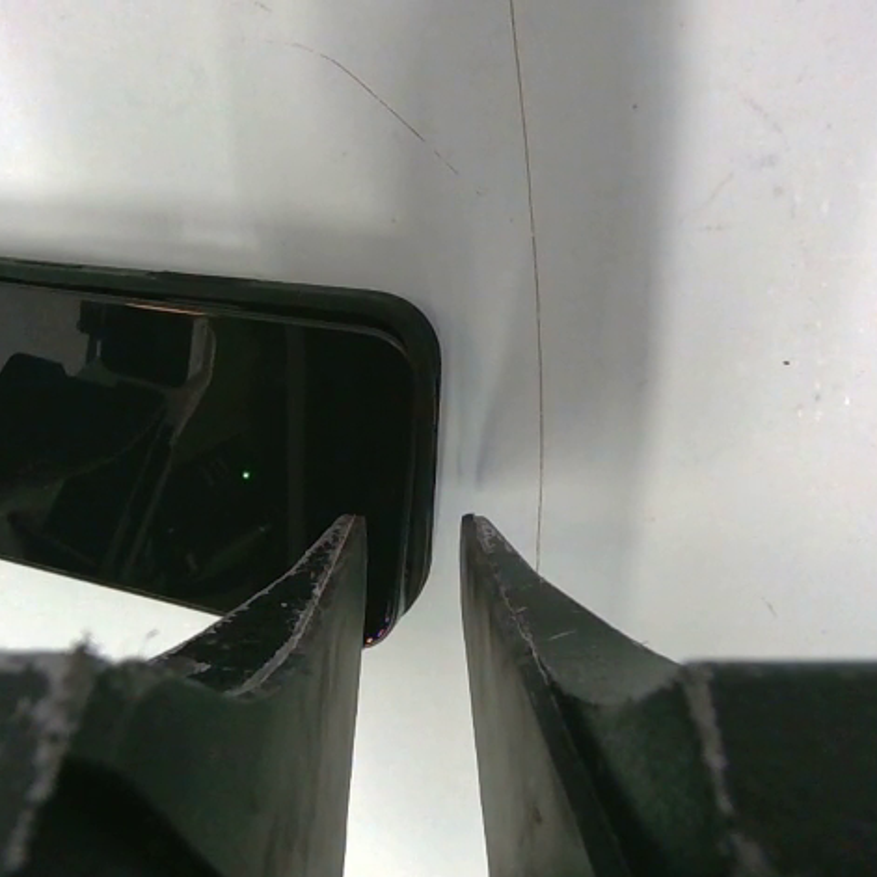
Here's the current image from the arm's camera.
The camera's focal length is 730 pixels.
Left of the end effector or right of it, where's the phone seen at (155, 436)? Left
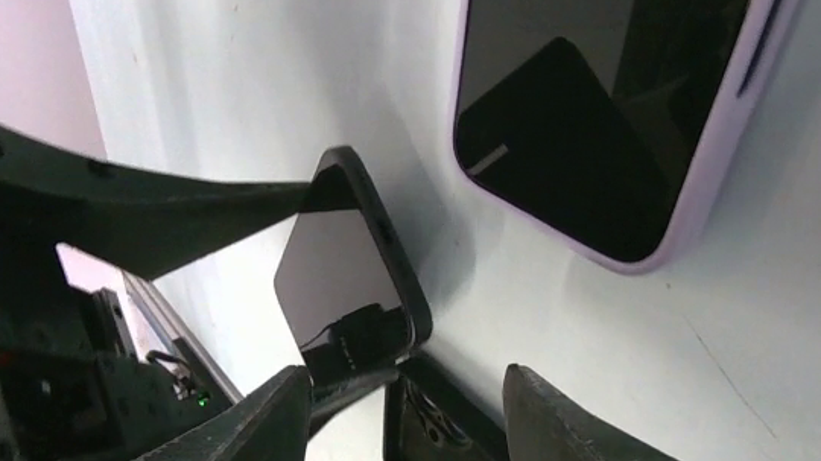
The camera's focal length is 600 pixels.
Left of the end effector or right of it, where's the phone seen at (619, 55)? Right
